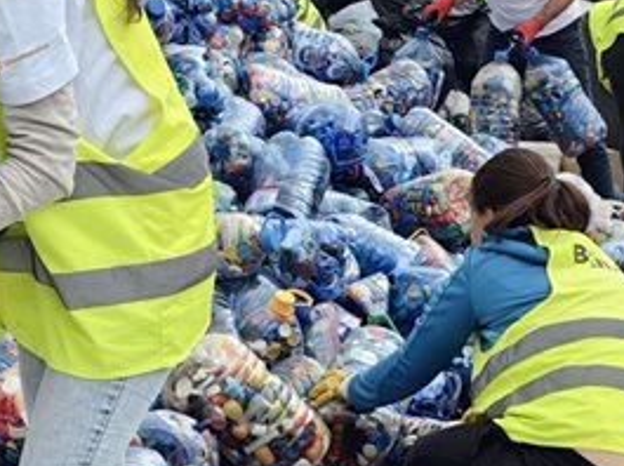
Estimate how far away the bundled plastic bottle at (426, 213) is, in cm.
493.0
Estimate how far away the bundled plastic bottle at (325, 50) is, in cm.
639.1
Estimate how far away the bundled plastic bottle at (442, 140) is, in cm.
584.8
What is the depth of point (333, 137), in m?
5.266
